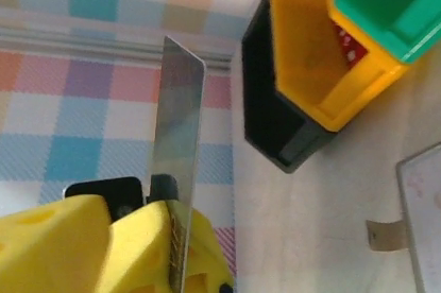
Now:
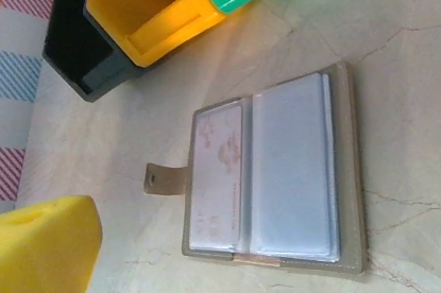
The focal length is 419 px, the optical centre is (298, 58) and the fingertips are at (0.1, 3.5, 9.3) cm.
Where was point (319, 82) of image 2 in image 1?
out of view
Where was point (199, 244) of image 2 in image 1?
out of view
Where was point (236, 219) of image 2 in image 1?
out of view
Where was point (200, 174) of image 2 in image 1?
[419, 225]
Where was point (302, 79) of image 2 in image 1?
out of view
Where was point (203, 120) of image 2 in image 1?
[408, 171]
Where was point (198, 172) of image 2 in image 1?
[416, 223]
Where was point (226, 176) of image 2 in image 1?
out of view
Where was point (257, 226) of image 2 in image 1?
out of view
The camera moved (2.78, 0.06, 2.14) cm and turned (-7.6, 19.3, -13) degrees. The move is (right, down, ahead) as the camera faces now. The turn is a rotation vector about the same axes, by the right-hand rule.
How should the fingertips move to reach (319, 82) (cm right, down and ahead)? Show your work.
Same point in image 1: out of view, so can't triangulate
Estimated depth ~ 23.4 cm
Right of the camera = (x - centre x) * depth / focal length = (319 - 298) * 23.4 / 419 = 1.2 cm
Down from the camera = (y - centre y) * depth / focal length = (82 - 58) * 23.4 / 419 = 1.3 cm
From the fingertips = (right, down, depth) - fingertips = (1.2, 1.3, 23.4) - (0.1, 3.5, 9.3) = (1.1, -2.2, 14.1) cm
If I closed now, would that point be between the fingertips? no
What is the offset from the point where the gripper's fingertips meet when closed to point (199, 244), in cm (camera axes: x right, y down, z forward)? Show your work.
Same point in image 1: out of view, so can't triangulate
Estimated depth ~ 27.5 cm
Right of the camera = (x - centre x) * depth / focal length = (199 - 298) * 27.5 / 419 = -6.5 cm
Down from the camera = (y - centre y) * depth / focal length = (244 - 58) * 27.5 / 419 = 12.2 cm
From the fingertips = (right, down, depth) - fingertips = (-6.5, 12.2, 27.5) - (0.1, 3.5, 9.3) = (-6.6, 8.7, 18.2) cm
If I closed now, would that point be between the fingertips? no
